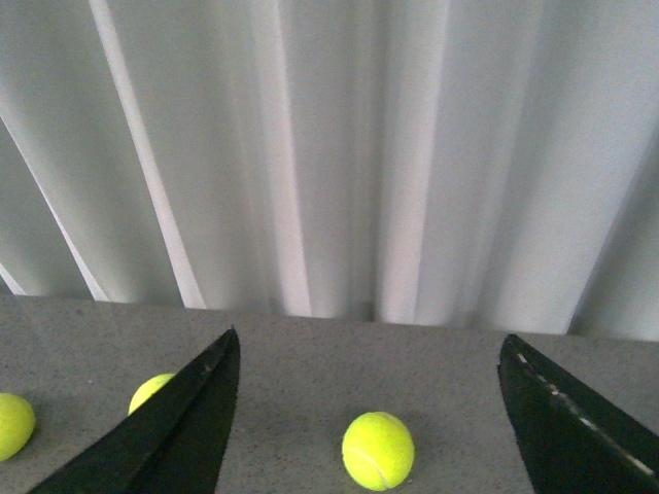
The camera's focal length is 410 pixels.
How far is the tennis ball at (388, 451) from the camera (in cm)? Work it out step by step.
True size ≈ 6.8 cm
Edge pixels: (342, 451), (414, 451)
Apparent size = 414 − 342 = 72 px
Distance from the camera = focal length × true size / apparent size = 410 × 6.8 / 72 = 38.7 cm
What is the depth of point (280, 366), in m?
0.522
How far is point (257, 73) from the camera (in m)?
0.384
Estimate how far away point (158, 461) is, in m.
0.064
